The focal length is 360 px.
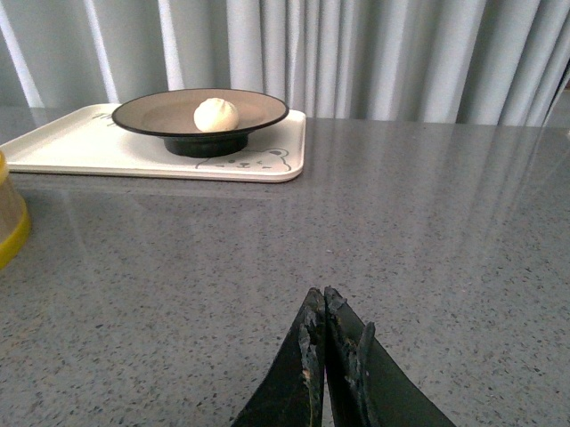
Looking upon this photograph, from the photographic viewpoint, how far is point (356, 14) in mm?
537

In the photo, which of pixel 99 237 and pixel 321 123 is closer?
pixel 99 237

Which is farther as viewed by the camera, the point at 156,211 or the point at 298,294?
the point at 156,211

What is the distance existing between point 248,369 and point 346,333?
13.0 centimetres

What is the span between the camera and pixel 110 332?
21.0 cm

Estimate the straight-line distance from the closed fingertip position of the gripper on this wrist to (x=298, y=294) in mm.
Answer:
144

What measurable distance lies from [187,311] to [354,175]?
0.851 ft

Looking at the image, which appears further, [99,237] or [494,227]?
[494,227]

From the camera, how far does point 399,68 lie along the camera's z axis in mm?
577

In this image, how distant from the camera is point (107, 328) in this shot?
0.213 m

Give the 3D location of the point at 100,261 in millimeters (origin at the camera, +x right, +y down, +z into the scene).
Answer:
(-140, 34, 267)

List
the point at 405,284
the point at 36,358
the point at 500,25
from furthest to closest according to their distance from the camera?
1. the point at 500,25
2. the point at 405,284
3. the point at 36,358

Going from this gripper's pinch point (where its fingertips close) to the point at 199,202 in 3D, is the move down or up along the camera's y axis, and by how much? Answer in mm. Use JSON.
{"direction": "up", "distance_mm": 38}

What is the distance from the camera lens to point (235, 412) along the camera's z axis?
170mm

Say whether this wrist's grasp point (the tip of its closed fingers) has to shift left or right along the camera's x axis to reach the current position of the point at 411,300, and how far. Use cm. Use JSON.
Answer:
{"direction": "right", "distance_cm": 7.7}

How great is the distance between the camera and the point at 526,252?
0.954 ft

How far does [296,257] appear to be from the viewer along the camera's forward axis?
27.7 centimetres

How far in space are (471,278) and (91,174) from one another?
0.392 m

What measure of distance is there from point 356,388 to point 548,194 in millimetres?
424

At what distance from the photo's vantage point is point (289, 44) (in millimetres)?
562

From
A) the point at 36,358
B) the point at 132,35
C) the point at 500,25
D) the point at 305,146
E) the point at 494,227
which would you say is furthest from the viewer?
the point at 132,35

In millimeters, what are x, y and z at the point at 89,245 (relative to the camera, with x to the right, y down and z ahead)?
(-158, 23, 285)

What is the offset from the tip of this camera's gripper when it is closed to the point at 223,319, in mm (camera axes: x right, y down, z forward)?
(-46, 41, 120)

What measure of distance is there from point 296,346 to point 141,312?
180mm

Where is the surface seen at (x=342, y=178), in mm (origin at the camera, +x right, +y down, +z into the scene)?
(66, -45, 407)

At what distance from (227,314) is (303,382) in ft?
0.549

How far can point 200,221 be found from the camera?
1.044ft
